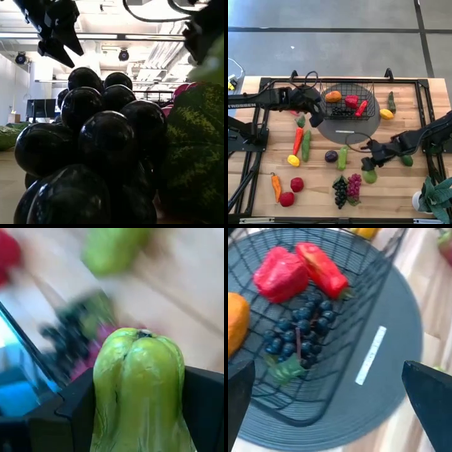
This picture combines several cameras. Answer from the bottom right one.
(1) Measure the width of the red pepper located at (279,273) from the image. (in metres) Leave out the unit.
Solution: 0.07
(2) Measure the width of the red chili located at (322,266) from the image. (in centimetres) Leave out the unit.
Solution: 4
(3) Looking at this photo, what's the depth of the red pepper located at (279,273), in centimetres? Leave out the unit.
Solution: 30
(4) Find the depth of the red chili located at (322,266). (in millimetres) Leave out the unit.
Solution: 329
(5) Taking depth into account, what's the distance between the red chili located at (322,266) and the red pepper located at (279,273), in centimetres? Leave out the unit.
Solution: 7
